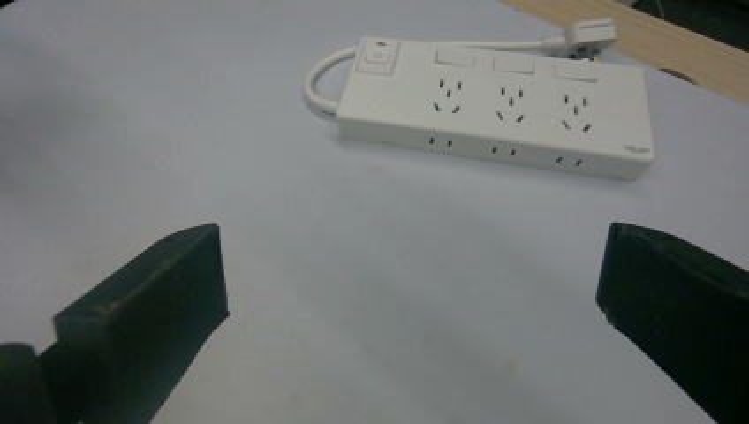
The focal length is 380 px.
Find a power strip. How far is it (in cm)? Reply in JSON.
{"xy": [513, 108], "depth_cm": 26.5}
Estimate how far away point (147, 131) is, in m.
0.303
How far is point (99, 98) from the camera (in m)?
0.323
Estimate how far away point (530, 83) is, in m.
0.275
